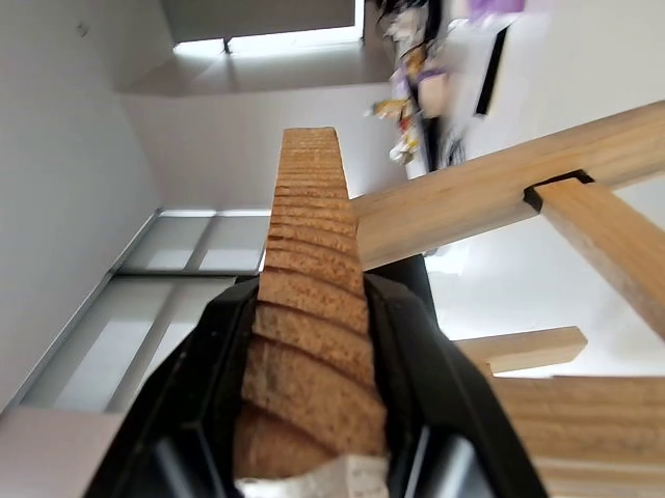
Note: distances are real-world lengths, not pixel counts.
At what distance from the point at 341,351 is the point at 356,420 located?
0.044 feet

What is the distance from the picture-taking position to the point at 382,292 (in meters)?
0.072

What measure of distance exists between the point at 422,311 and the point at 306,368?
28 millimetres

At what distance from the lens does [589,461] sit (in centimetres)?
7.3

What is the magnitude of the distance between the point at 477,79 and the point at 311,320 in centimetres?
66.4

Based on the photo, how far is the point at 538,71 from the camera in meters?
0.368

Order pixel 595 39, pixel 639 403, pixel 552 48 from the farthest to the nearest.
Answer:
pixel 552 48, pixel 595 39, pixel 639 403

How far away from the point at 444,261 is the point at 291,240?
0.732m

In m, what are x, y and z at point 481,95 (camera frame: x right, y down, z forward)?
(0.267, -0.289, 0.533)

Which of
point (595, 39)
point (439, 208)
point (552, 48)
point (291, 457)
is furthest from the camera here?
point (552, 48)

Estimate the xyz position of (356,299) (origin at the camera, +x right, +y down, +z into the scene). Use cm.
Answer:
(0.8, 0.8, 7.4)

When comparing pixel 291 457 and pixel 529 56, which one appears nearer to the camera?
pixel 291 457

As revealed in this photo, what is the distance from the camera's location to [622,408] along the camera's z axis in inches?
3.12

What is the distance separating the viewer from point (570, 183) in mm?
115

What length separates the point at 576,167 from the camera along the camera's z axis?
0.120 meters

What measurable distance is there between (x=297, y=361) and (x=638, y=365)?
11.56 inches

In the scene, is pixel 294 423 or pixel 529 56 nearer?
pixel 294 423

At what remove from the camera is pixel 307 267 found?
83 mm

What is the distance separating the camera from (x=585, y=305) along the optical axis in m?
0.292

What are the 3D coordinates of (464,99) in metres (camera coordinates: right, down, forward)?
(0.281, -0.333, 0.627)

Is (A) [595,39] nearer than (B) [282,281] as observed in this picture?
No

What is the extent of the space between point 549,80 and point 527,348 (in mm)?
322

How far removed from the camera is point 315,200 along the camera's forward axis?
4.23 inches
